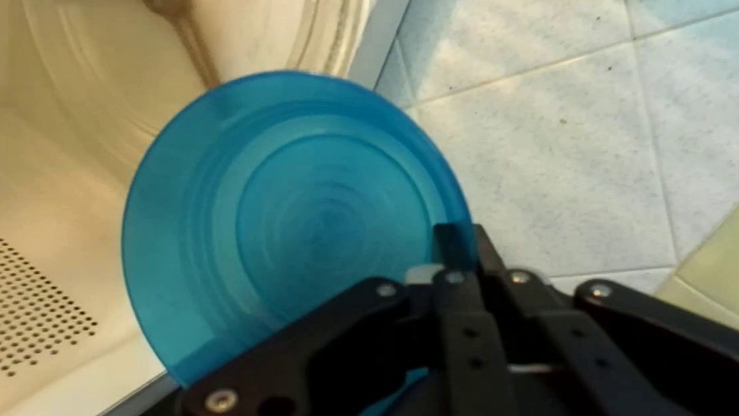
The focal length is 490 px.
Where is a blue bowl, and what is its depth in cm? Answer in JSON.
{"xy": [309, 219], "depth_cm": 18.4}
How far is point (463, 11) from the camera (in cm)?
25.1
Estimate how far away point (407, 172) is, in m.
0.171
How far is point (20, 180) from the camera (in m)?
0.327
